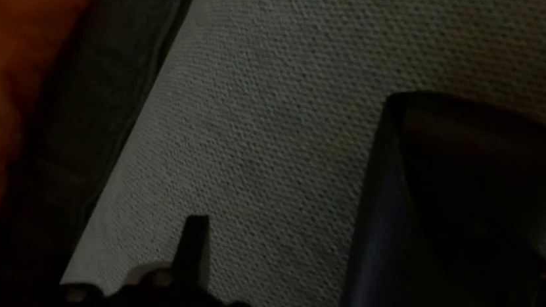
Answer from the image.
The 3D distance between point (15, 19) and point (230, 140) comes to 242 millimeters.
From where the picture was taken, point (264, 10) is about 238 millimeters away.
In camera coordinates, point (476, 29) has a depth of 193 millimeters.
A straight line from point (450, 88) to point (476, 29) would be 24 millimeters long.
The z-distance from the camera to point (15, 19) is 369 millimeters.
